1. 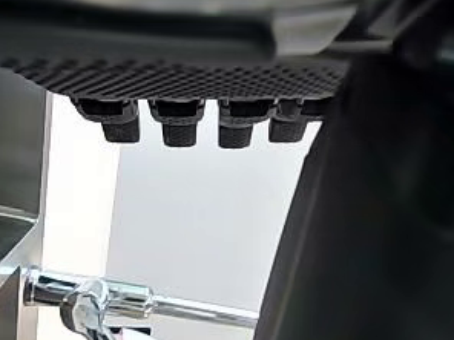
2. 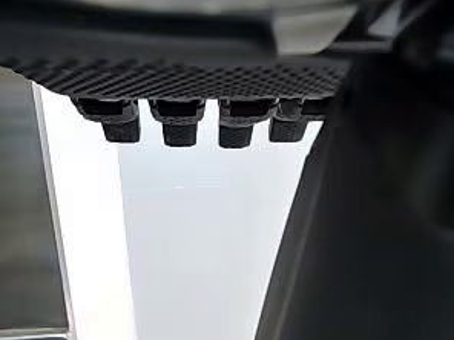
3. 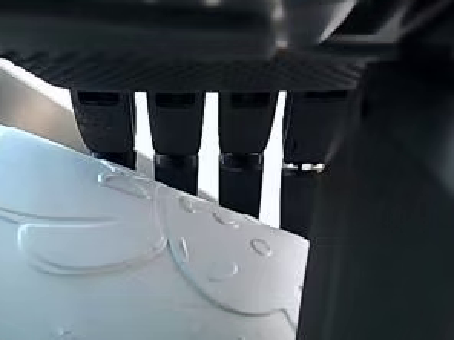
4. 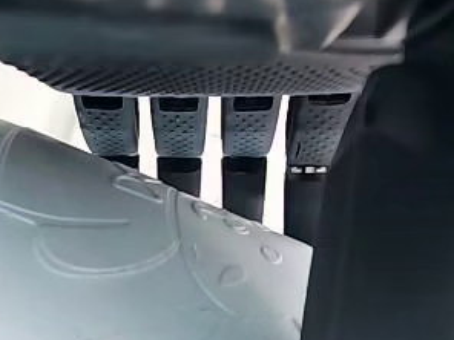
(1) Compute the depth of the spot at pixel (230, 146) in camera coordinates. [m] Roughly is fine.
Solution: 0.12 m
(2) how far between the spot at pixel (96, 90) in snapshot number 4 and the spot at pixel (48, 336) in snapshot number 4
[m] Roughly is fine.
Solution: 0.04 m
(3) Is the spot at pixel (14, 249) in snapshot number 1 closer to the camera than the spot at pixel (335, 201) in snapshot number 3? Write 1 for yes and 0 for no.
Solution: 0
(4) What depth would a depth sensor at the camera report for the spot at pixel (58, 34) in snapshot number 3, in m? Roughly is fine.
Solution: 0.06 m
